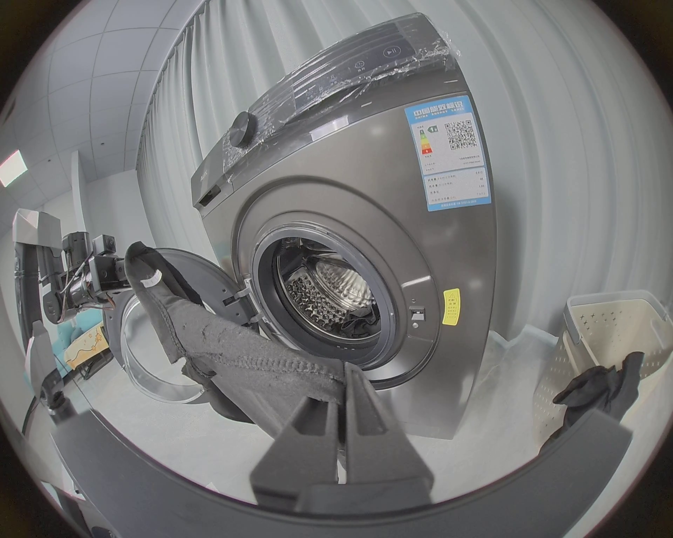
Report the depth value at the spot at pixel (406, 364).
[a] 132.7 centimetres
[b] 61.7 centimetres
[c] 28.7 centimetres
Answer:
c
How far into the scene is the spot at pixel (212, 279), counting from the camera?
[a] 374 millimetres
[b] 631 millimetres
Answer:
a
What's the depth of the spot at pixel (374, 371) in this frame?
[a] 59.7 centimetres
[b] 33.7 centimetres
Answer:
b
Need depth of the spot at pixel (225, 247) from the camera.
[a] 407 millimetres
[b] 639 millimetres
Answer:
a
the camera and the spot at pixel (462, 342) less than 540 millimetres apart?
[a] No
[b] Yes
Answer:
b
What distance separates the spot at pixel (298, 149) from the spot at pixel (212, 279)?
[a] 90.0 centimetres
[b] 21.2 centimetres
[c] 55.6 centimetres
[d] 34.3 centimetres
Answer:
d
